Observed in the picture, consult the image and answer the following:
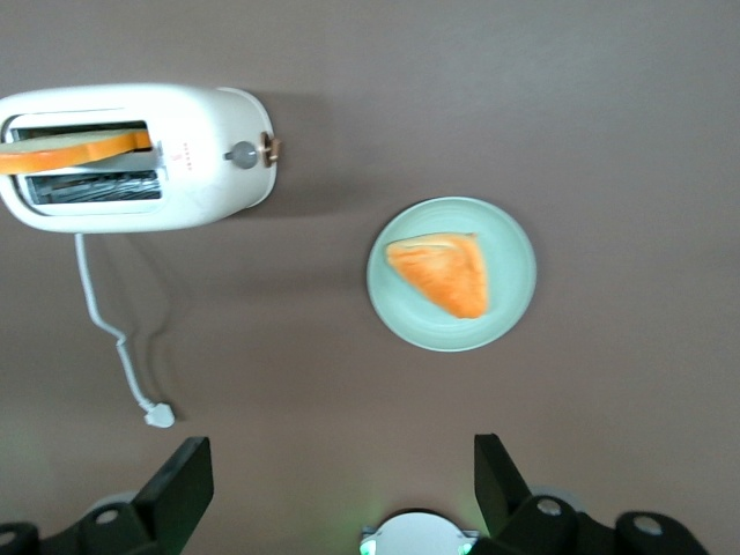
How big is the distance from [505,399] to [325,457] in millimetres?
283

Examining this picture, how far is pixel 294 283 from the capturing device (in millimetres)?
588

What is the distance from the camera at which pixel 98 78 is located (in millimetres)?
525

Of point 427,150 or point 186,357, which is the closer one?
point 427,150

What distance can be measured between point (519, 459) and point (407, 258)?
356mm

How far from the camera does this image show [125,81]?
524 mm

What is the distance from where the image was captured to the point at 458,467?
25.97 inches

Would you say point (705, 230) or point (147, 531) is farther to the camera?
point (705, 230)

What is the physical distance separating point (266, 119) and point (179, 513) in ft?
1.528

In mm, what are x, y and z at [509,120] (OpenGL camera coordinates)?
(151, 178, -501)

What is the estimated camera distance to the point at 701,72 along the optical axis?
18.46 inches

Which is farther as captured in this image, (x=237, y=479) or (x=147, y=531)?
(x=237, y=479)

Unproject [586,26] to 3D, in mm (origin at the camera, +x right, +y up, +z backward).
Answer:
(223, 266, -464)

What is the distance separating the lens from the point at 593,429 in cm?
61.9

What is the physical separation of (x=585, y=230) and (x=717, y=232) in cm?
15.1

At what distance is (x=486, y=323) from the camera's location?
0.569 m

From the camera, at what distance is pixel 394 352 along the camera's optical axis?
0.607 meters

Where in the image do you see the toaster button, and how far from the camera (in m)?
(244,154), 0.397 m
